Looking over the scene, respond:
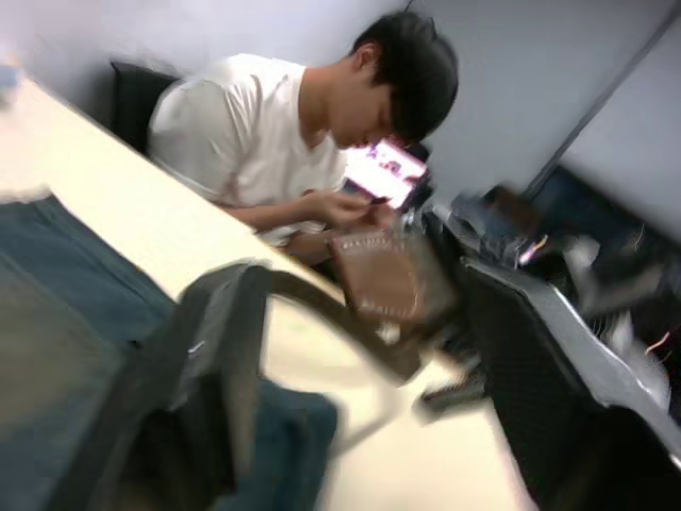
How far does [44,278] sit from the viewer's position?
0.896ft

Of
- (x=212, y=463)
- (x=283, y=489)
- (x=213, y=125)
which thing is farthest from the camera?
(x=213, y=125)

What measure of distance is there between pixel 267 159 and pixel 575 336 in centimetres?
81.3

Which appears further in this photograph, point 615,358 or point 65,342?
point 65,342

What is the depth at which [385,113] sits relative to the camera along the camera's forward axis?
793 millimetres

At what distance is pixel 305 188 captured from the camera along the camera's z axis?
924 millimetres

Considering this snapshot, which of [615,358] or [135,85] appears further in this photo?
[135,85]

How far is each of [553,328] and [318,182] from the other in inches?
35.28

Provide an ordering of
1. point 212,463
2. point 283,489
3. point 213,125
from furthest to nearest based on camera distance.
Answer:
point 213,125 > point 283,489 > point 212,463

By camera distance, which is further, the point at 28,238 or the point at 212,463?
the point at 28,238

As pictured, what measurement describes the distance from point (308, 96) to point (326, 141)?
0.10 meters

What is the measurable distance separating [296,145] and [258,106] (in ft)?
0.34

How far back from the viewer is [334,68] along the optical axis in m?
0.82

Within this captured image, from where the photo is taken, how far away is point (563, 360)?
63 millimetres

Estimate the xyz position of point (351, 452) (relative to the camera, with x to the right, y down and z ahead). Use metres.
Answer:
(0.009, 0.148, 0.309)

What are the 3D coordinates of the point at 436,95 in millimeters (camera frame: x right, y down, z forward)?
(178, -290, 764)

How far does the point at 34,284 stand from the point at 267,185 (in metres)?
0.62

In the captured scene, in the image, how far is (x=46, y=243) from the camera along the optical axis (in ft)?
0.99

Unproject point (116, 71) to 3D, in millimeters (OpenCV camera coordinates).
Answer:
(-465, -379, 864)

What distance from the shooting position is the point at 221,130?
78.2 cm

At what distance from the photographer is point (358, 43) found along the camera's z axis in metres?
0.79

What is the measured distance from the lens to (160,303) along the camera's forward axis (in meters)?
0.32

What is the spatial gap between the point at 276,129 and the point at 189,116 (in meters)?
0.16
